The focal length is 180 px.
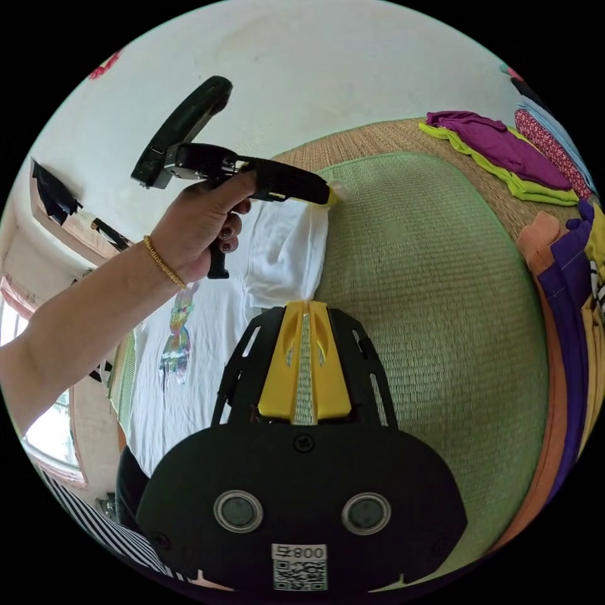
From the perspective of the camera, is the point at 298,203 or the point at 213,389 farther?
the point at 298,203

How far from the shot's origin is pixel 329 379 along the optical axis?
0.070 meters

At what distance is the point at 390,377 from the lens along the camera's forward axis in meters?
0.132

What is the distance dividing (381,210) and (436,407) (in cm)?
22.9

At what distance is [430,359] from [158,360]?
0.505 m

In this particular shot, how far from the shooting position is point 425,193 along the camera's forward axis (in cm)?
18.0

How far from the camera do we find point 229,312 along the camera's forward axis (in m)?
0.253

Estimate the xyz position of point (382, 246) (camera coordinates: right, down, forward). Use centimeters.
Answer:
(8.7, -7.0, 18.1)

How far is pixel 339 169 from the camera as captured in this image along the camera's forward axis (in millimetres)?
276

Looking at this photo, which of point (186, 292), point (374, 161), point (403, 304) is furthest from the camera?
point (186, 292)

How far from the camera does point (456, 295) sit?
12.8 centimetres

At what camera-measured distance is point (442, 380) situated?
4.38 inches

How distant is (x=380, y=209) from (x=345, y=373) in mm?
221

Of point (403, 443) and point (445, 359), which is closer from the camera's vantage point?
point (403, 443)

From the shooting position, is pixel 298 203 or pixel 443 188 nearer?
pixel 443 188

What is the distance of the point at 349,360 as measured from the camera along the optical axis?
0.078 metres

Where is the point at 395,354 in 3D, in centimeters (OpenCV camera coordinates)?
(7.8, 4.0, 13.7)

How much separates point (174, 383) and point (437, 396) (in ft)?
1.289

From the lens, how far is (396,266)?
16.5 centimetres

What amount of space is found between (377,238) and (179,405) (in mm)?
398

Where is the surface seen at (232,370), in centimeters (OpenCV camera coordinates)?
(-3.2, 2.8, 7.2)

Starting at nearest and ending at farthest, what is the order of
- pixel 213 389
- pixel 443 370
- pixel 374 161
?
1. pixel 443 370
2. pixel 213 389
3. pixel 374 161

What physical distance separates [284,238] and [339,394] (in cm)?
24.0
